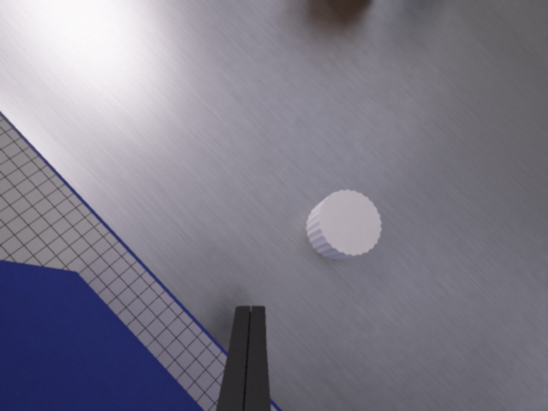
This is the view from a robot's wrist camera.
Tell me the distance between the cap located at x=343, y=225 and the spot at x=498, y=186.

roughly 15 cm

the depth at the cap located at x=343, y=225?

roughly 17 cm

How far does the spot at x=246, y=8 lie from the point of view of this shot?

roughly 23 cm

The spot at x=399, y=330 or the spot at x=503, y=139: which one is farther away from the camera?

the spot at x=503, y=139

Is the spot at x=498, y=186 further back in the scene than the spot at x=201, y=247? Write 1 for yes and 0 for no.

1

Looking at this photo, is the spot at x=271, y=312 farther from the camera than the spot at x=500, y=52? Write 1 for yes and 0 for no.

0

